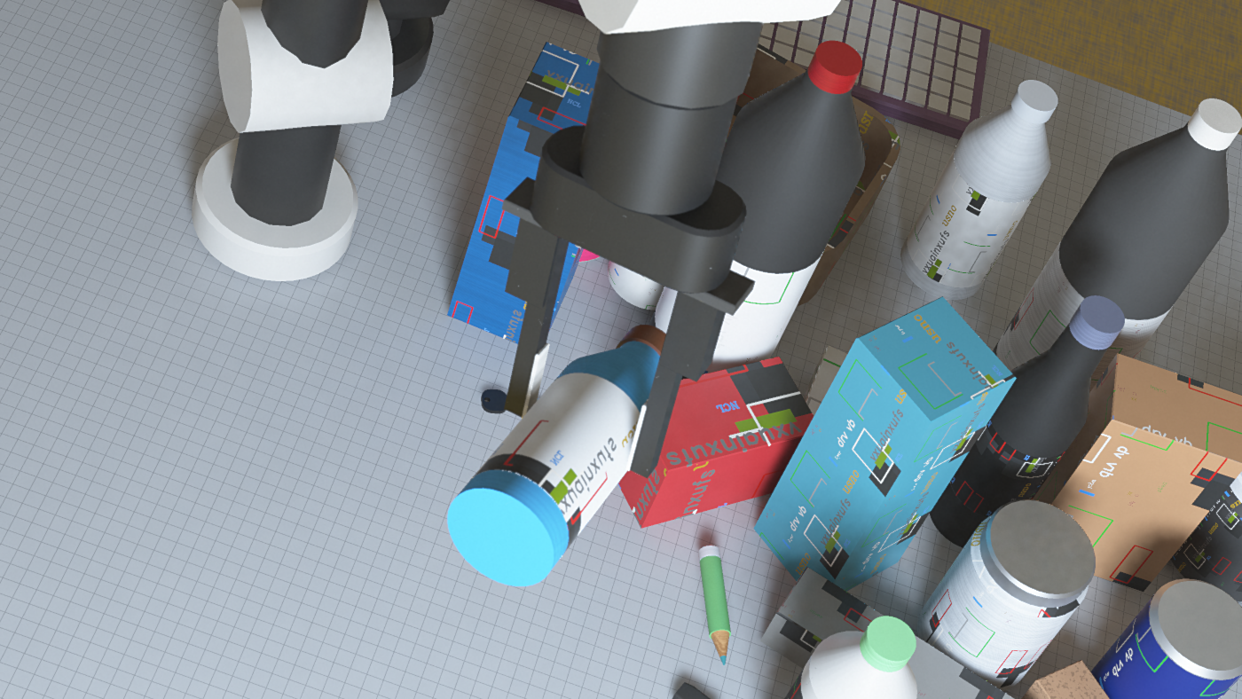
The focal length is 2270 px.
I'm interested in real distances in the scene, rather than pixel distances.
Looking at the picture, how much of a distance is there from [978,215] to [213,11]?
59.2 centimetres

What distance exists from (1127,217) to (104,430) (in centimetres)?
67.7

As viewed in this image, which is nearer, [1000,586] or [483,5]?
[1000,586]

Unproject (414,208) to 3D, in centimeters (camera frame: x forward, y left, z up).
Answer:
(164.3, 14.9, 10.2)

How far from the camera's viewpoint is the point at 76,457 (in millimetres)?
1444

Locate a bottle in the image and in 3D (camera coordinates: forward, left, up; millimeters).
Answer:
(1030, 424), at (1472, -266, -49)

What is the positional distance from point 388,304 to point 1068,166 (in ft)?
1.97

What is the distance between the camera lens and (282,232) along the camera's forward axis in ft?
5.09

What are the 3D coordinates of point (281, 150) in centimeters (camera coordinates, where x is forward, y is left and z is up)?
(149.6, 22.4, 13.1)

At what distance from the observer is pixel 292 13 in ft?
4.62

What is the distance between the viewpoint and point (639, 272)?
1005mm

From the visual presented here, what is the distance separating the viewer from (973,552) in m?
1.44

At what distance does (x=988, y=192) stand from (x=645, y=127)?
2.381 ft

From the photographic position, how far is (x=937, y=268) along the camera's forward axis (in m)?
1.70

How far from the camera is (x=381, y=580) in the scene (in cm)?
144.5

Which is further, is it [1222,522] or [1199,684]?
[1222,522]

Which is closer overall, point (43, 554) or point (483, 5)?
point (43, 554)

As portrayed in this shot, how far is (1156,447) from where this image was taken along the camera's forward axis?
1479 millimetres
